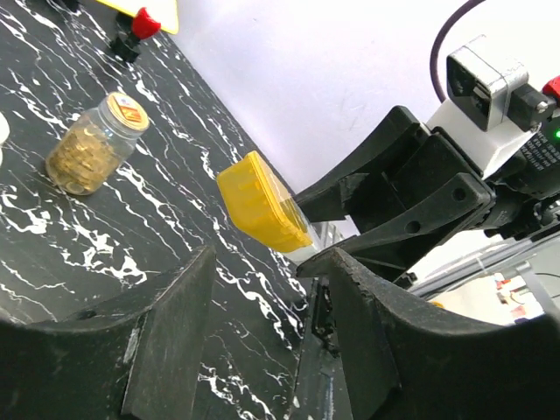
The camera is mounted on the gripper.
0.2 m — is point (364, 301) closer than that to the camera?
Yes
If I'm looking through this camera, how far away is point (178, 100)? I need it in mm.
579 mm
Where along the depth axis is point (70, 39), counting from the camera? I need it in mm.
432 mm
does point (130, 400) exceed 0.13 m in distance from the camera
No
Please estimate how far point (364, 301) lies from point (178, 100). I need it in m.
0.566 m
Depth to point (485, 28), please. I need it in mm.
611 mm
